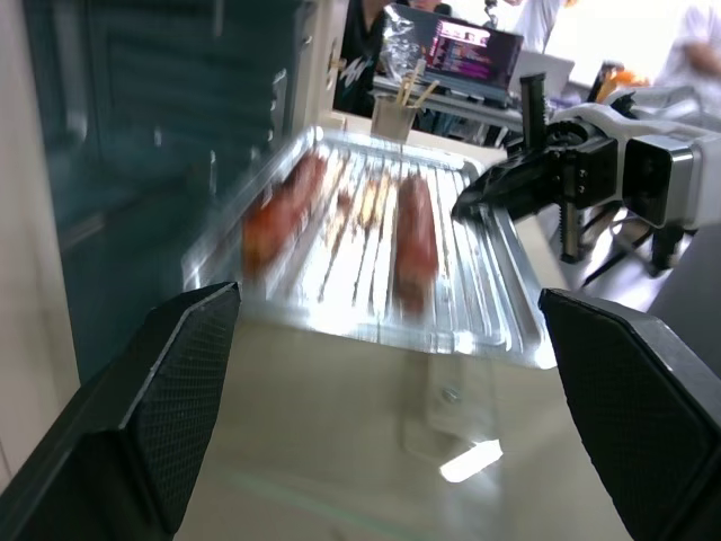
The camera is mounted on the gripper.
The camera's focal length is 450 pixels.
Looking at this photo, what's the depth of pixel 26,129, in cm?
10.6 centimeters.

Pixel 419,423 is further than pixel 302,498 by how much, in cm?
4.9 centimeters.

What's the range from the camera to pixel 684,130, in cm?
25.2 centimeters.

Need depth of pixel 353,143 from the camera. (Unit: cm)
42.8 centimeters.

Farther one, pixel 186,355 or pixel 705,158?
Pixel 705,158.

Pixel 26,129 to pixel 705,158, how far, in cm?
29.1 centimeters.

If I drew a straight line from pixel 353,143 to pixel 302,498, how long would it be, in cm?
32.6 centimeters.

